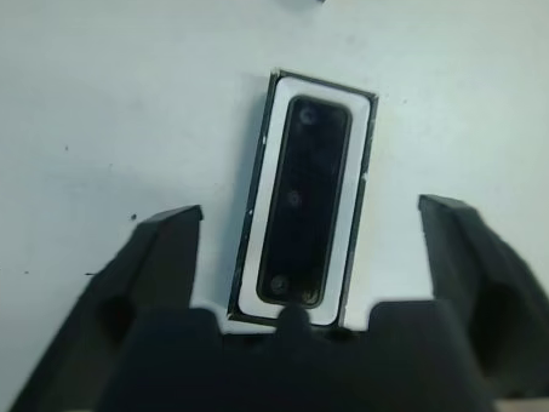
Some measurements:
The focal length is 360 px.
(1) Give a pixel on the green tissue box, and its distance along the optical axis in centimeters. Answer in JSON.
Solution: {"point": null, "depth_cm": null}
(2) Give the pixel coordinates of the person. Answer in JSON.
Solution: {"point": null}
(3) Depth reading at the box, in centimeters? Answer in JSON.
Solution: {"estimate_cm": 15.4}
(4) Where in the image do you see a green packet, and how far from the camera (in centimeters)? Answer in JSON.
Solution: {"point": null, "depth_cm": null}
